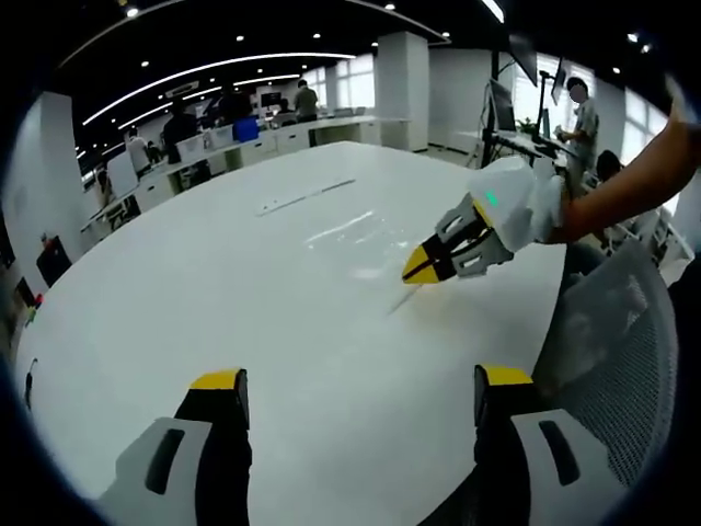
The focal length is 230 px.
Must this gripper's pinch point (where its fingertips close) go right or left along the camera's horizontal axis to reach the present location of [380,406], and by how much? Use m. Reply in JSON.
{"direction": "right", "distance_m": 0.025}

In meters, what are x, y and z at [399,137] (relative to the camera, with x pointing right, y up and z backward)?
(0.842, 2.507, -4.053)

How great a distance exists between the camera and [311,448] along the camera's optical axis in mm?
157

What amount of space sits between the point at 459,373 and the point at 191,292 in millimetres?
408

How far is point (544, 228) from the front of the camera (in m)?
0.131

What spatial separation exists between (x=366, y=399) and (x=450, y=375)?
0.090 metres

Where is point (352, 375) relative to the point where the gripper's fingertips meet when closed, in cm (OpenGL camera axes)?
(-0.2, -6.3, -9.4)

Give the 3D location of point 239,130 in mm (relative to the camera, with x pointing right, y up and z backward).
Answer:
(-1194, 1358, -1858)

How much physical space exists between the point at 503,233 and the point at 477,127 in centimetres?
492.4

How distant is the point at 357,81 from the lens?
423.2 centimetres

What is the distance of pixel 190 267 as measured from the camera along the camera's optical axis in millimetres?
369

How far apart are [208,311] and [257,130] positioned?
2.362 metres

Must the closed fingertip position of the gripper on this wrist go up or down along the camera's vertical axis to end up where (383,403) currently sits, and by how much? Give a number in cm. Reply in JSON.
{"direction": "down", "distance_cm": 8.2}

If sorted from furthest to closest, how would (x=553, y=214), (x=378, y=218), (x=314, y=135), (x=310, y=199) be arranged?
(x=314, y=135), (x=310, y=199), (x=378, y=218), (x=553, y=214)

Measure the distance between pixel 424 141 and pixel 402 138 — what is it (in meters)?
0.595

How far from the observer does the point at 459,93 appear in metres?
3.414

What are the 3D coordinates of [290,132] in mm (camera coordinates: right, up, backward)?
(-721, 1450, -2177)

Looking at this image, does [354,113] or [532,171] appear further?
[354,113]

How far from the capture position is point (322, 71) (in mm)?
4740

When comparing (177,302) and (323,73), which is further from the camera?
(323,73)

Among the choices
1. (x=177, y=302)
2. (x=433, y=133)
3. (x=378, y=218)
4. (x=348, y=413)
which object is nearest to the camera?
(x=348, y=413)

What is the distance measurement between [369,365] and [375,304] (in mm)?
86

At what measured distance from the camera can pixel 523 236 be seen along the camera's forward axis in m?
0.147

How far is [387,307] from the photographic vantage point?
28.6 cm

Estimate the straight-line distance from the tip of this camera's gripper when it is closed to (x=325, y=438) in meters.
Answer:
0.117

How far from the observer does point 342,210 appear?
500 mm

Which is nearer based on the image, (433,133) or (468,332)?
(468,332)
